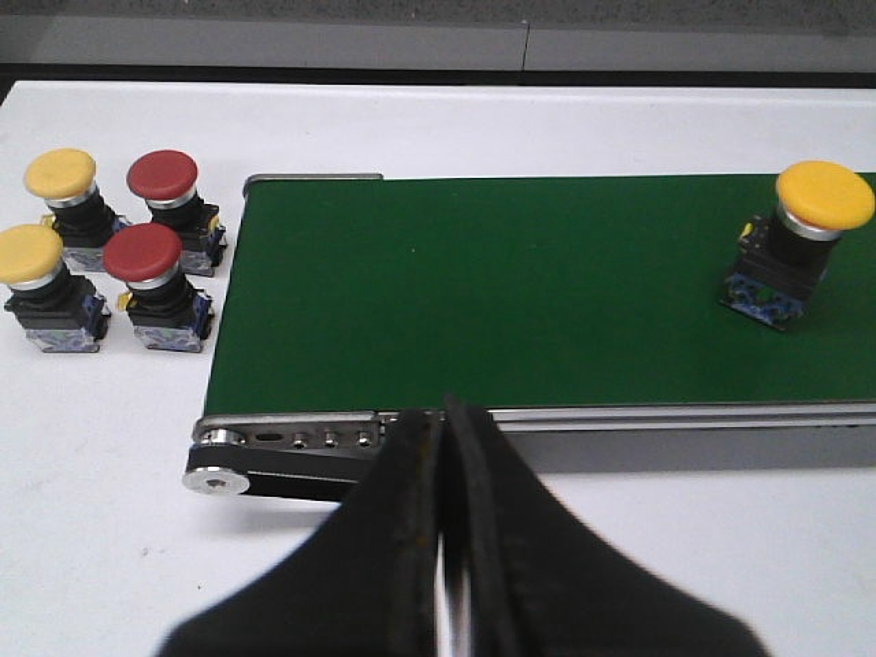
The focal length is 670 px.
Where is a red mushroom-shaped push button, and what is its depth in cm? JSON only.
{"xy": [162, 177], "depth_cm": 37.7}
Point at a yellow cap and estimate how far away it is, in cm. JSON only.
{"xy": [826, 195], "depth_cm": 28.3}
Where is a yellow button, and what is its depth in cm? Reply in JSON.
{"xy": [32, 249], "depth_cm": 34.3}
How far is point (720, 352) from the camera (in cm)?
31.9
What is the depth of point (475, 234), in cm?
36.3
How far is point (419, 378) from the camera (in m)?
0.308
